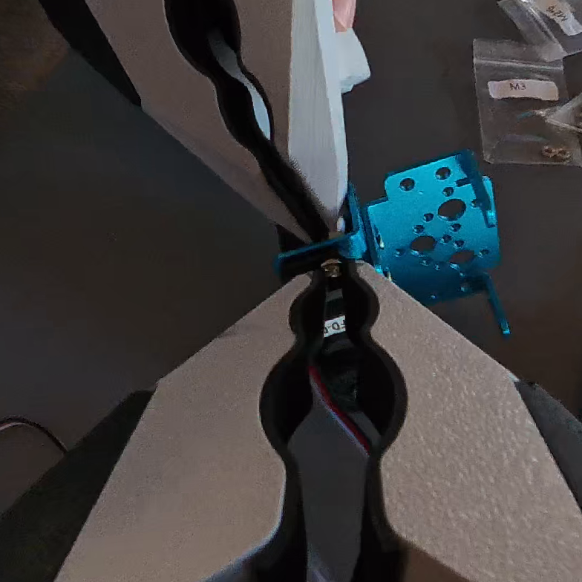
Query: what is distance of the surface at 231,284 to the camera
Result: 217 millimeters.
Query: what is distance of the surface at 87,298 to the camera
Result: 219 millimeters.
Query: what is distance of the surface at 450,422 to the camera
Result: 86 millimeters.
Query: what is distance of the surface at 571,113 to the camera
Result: 242 millimeters.
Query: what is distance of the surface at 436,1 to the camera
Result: 281 millimeters.
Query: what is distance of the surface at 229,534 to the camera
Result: 71 millimeters.
